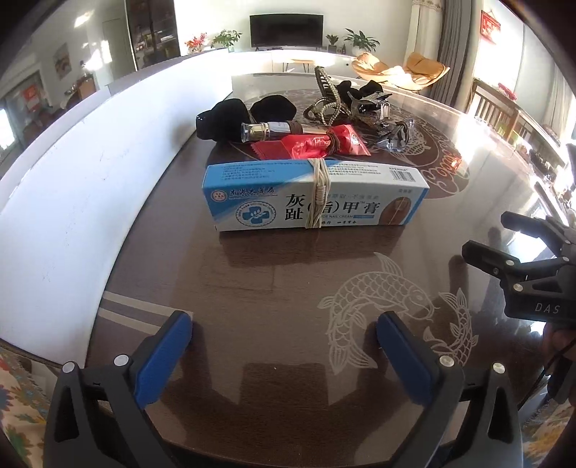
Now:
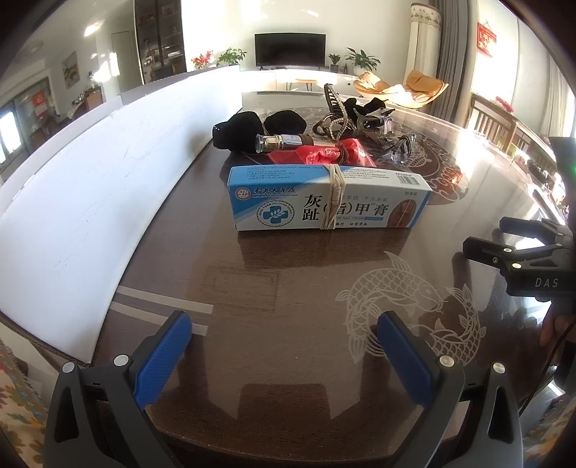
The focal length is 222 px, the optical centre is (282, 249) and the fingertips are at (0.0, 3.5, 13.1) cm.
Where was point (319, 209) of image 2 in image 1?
[303, 208]
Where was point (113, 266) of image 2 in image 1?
[97, 272]
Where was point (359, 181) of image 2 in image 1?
[347, 179]
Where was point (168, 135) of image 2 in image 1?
[148, 129]
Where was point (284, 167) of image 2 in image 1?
[263, 165]
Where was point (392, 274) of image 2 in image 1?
[381, 278]
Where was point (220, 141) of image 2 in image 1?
[204, 132]
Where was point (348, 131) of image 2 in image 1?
[342, 115]
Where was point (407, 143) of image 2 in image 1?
[405, 130]
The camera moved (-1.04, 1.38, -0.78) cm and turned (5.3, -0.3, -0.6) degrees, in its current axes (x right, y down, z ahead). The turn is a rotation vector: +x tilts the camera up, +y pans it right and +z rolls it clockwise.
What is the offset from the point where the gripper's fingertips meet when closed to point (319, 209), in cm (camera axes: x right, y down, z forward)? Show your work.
In image 1: (303, 208)
Lens distortion: small
Without the rotation = (303, 208) rotated by (-5.3, 0.3, 0.6) degrees = (304, 229)
Parallax in y = 229 - 209 = 20 px
Pixels from centre = 229 - 249 = -20 px
Depth = (focal length * move down - pixels from centre * move ahead) / parallax = (222 * 1.38 - (-20) * (-0.78)) / 20 = (306.36 - 15.6) / 20 = 290.76 / 20 = 14.5 cm
Right of the camera = (x - centre x) * depth / focal length = (319 - 282) * 14.5 / 222 = 2.4 cm
Down from the camera = (y - centre y) * depth / focal length = (209 - 249) * 14.5 / 222 = -2.6 cm
Offset = (right, down, depth) - fingertips = (2.4, -2.6, 14.5) - (0.0, 3.5, 13.1) = (2.4, -6.1, 1.4) cm
Between the fingers? no
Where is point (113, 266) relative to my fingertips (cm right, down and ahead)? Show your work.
In image 1: (97, 272)
Lens distortion: too large to triangulate
Depth: about 12.1 cm
Right of the camera: about -11.7 cm
Down from the camera: about 1.2 cm
Offset = (right, down, depth) - fingertips = (-11.7, 1.2, 12.1) - (0.0, 3.5, 13.1) = (-11.7, -2.3, -1.0) cm
Between the fingers? no
